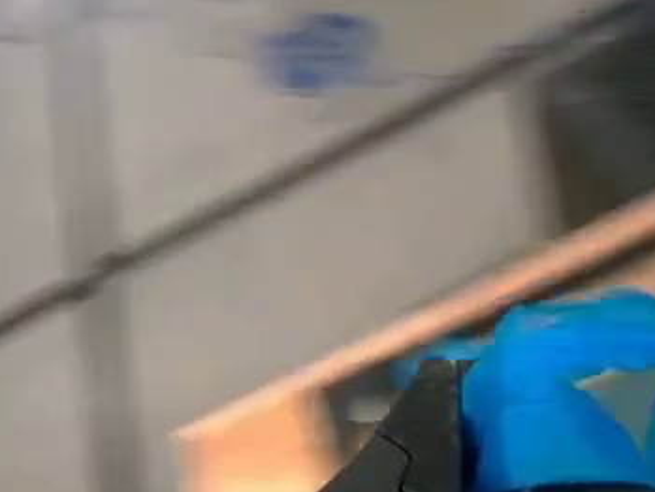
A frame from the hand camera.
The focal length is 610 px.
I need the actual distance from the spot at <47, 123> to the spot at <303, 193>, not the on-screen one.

114 centimetres

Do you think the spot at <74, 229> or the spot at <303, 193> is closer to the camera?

The spot at <303, 193>.

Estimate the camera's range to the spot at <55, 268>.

Around 195 centimetres.

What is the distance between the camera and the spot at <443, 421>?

Roughly 8 centimetres from the viewpoint.

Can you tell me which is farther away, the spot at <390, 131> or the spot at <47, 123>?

The spot at <47, 123> is deeper.

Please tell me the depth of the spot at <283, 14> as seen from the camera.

About 205 centimetres.

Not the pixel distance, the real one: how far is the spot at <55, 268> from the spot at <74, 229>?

roughly 13 centimetres

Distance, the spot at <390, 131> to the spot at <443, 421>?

Roughly 162 centimetres.

